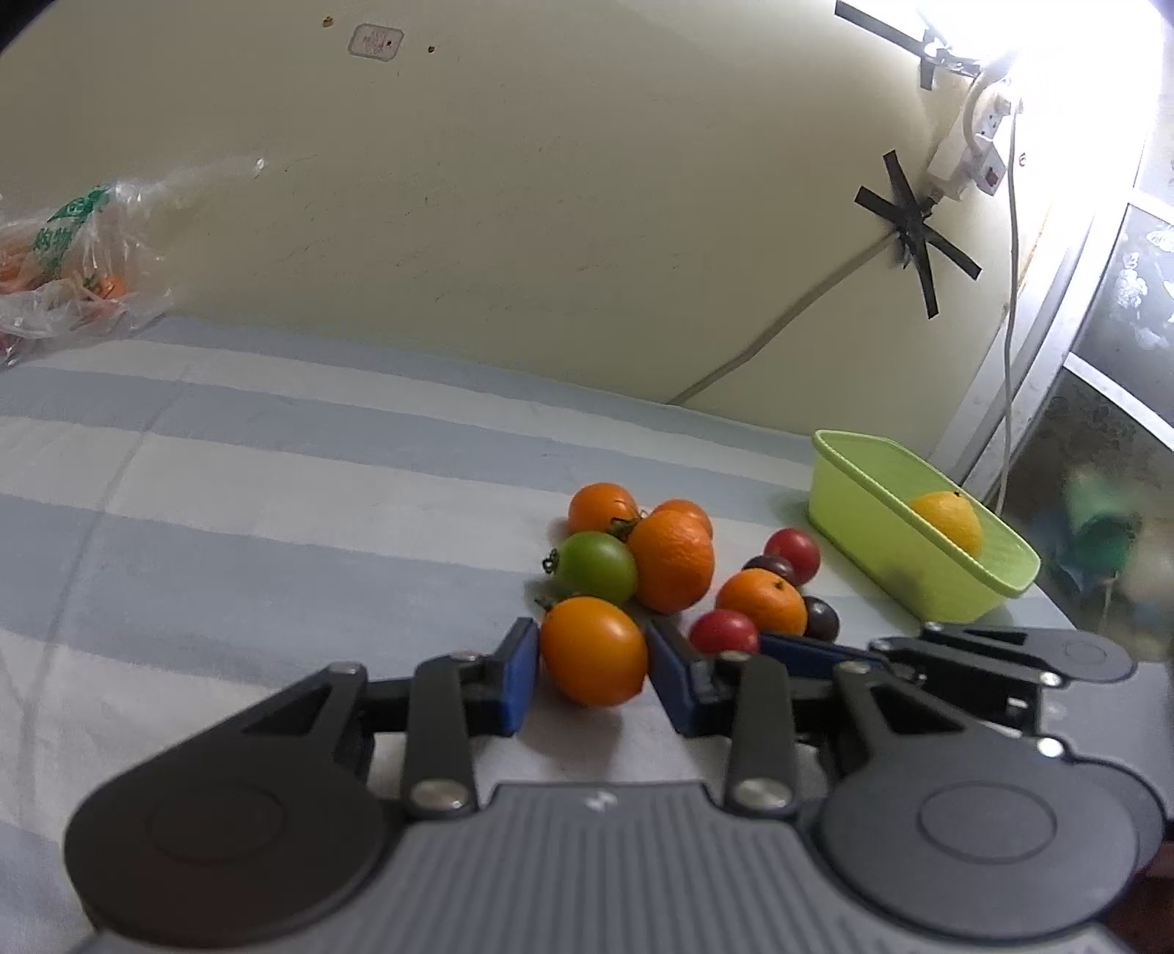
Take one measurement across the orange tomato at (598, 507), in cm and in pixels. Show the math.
True size ≈ 2.8 cm
Edges: (569, 509), (636, 505)
Size in pixels = √((636 - 569)² + (509 - 505)²) = 67 px
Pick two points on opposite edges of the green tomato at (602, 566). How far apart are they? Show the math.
True size ≈ 3.2 cm
Edges: (549, 555), (636, 574)
Size in pixels = √((636 - 549)² + (574 - 555)²) = 89 px
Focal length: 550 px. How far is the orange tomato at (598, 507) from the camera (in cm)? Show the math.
Distance = focal length · true size / size in pixels = 550 · 2.8 / 67 = 23.0 cm
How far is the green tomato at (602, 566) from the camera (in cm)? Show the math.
Distance = focal length · true size / size in pixels = 550 · 3.2 / 89 = 19.8 cm
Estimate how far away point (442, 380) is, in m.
0.340
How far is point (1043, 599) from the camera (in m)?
0.407
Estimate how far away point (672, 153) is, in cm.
34.2
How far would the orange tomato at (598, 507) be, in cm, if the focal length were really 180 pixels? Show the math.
Distance = focal length · true size / size in pixels = 180 · 2.8 / 67 = 7.5 cm
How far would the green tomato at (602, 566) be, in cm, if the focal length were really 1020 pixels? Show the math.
Distance = focal length · true size / size in pixels = 1020 · 3.2 / 89 = 36.7 cm
